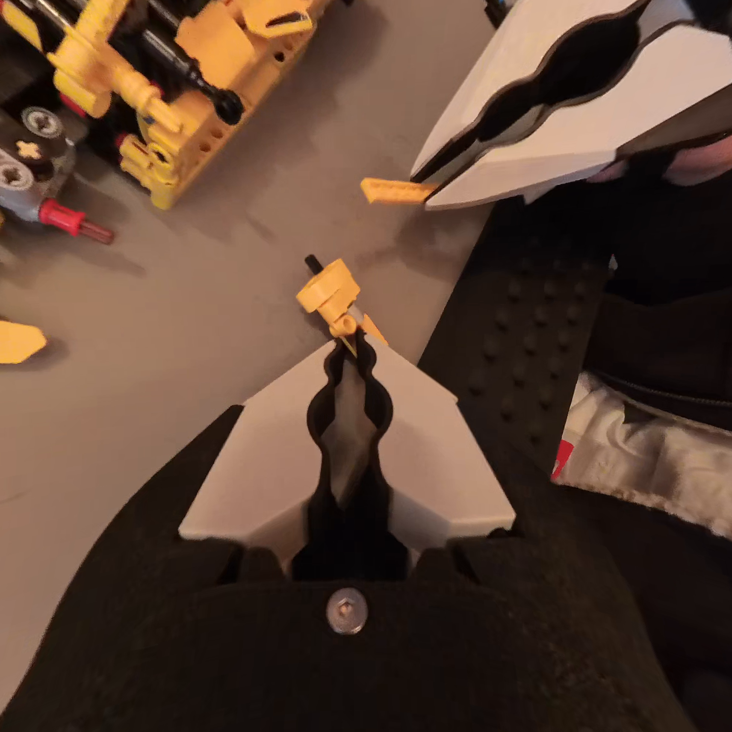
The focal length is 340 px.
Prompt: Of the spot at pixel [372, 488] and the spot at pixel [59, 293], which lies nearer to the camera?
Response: It's the spot at pixel [59, 293].

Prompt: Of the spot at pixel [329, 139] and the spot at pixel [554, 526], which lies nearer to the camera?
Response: It's the spot at pixel [554, 526].

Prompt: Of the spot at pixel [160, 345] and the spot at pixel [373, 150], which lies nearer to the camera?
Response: It's the spot at pixel [160, 345].

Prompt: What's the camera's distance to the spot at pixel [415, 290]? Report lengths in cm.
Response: Somewhere near 18.8cm.

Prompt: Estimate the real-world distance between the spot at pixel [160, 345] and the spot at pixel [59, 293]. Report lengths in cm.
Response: That's roughly 3.1cm.

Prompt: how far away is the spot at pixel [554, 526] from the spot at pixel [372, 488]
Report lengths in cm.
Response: About 9.3cm, straight-line.

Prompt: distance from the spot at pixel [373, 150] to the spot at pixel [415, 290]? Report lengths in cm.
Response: My estimate is 7.4cm.

